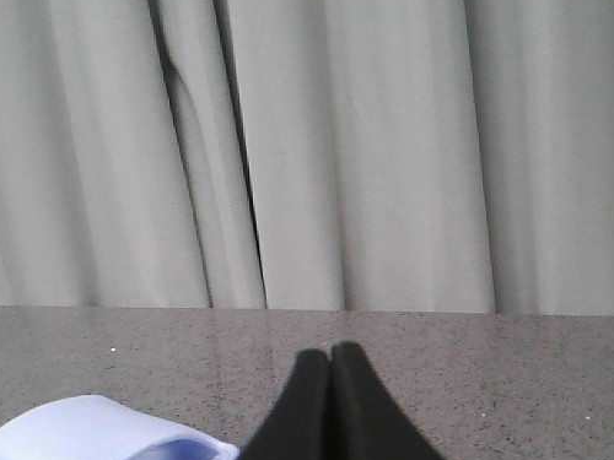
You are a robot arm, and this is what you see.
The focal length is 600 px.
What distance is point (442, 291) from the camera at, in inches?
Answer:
25.7 in.
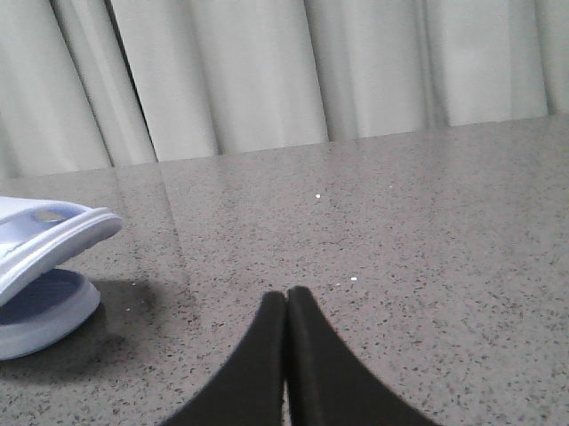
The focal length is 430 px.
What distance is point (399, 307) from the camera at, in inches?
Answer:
10.3 in.
